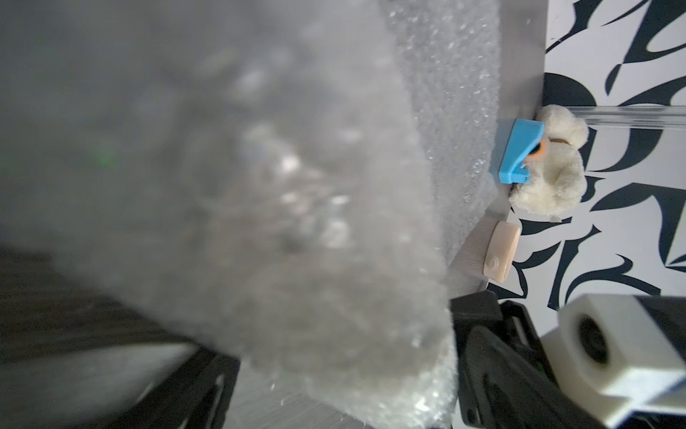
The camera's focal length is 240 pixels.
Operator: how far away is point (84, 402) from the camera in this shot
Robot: Point (84, 402) has a depth from the camera of 6.6cm.
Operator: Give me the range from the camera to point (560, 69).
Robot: Point (560, 69) sits 53.6cm from the camera.
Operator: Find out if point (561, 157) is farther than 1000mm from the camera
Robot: no
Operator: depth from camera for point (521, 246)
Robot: The depth of point (521, 246) is 62.9cm.
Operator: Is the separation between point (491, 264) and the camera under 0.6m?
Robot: yes
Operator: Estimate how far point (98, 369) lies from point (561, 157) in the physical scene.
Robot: The Euclidean distance from point (561, 157) to point (98, 369) measures 67.6cm.
